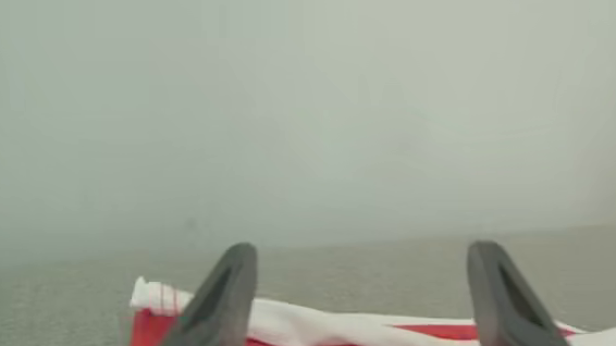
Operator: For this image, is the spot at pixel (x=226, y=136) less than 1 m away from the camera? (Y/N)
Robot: Y.
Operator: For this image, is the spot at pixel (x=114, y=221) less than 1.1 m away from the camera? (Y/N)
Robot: Y.
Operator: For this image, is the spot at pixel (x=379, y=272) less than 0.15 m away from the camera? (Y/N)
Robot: N.
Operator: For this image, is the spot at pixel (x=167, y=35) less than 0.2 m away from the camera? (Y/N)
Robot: N.
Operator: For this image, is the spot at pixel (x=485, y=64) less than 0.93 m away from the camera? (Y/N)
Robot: Y.
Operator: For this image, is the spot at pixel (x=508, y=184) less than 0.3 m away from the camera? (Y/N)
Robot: N.
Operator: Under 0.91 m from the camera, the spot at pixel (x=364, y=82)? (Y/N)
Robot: Y.
